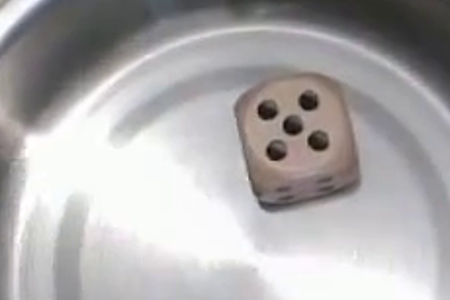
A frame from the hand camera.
**I'm about to grab the die. How wide is it?**
3 cm

